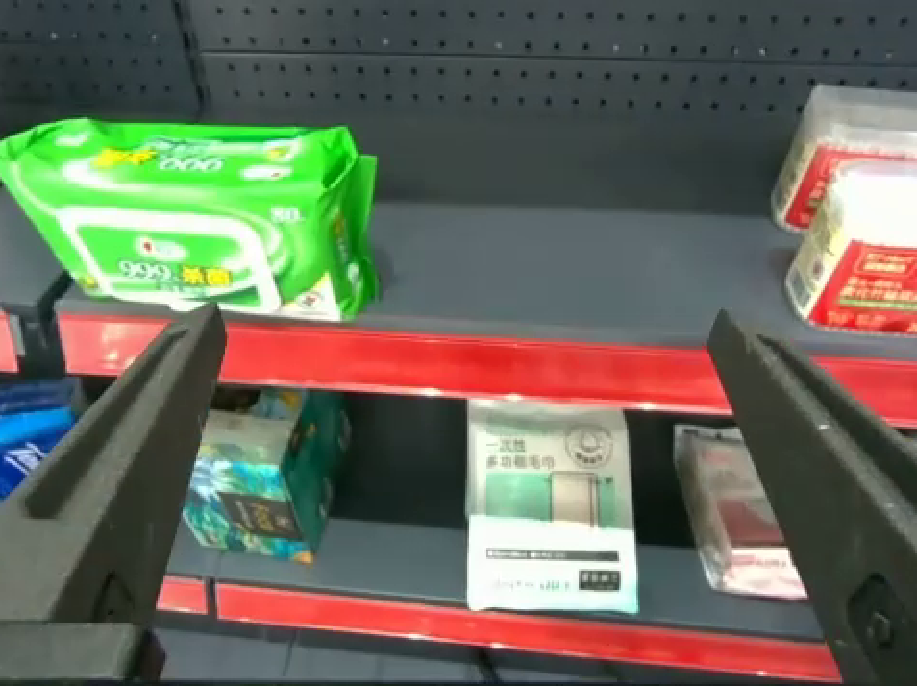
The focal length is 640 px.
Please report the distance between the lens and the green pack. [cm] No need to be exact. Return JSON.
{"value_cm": 32}
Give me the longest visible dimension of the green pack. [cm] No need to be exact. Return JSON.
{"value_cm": 19}
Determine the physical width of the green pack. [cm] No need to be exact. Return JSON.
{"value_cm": 10}
